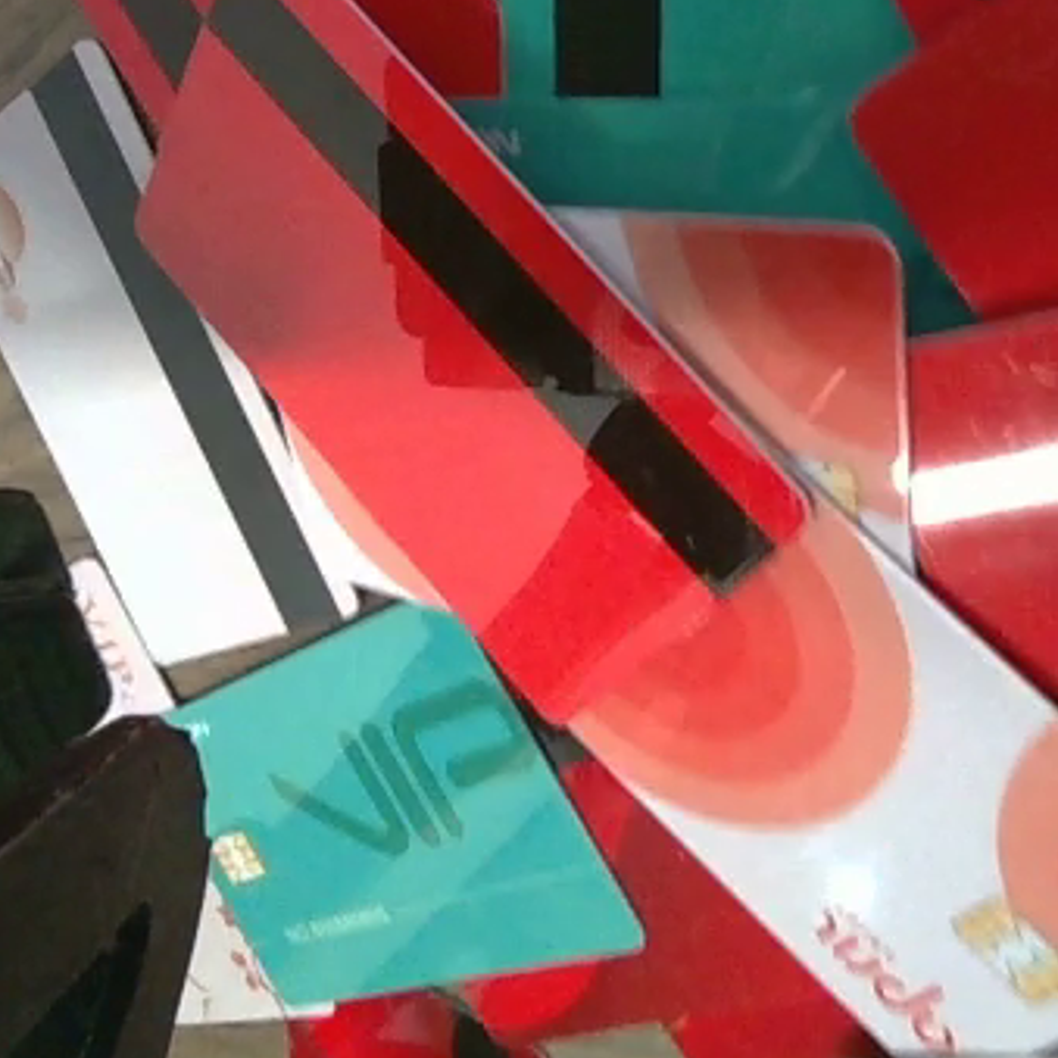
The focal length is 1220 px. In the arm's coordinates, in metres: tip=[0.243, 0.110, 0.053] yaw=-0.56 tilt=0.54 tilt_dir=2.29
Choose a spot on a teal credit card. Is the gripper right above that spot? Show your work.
Teal credit card: pixel (401, 847)
Where the gripper would land: (803, 620)
Error right in the picture ≈ -0.064 m
Error up in the picture ≈ -0.059 m
Picture right, in the arm's axes = (cos(yaw), sin(yaw)) = (cos(-0.56), sin(-0.56)) = (0.847, -0.531)
Picture up, in the arm's axes = (-sin(yaw), cos(yaw)) = (0.531, 0.847)
Move = error right × picture right + error up × picture up = -0.064 × (0.847, -0.531) + (-0.059) × (0.531, 0.847) = (-0.086, -0.016) m
Target = tip + move = (0.243, 0.110) + (-0.086, -0.016) = (0.157, 0.094) m
Length of the move = √((-0.086)² + (-0.016)²) = 0.087 m
Lined up (within 0.02 m)? 0.087 ≥ 0.02, so no
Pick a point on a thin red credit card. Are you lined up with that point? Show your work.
Thin red credit card: pixel (525, 441)
Where the gripper would land: (803, 620)
Error right in the picture ≈ -0.033 m
Error up in the picture ≈ 0.013 m
Picture right, in the arm's axes = (cos(yaw), sin(yaw)) = (cos(-0.56), sin(-0.56)) = (0.847, -0.531)
Picture up, in the arm's axes = (-sin(yaw), cos(yaw)) = (0.531, 0.847)
Move = error right × picture right + error up × picture up = -0.033 × (0.847, -0.531) + 0.013 × (0.531, 0.847) = (-0.021, 0.029) m
Target = tip + move = (0.243, 0.110) + (-0.021, 0.029) = (0.222, 0.139) m
Length of the move = √((-0.021)² + 0.029²) = 0.036 m
Lined up (within 0.02 m)? 0.036 ≥ 0.02, so no
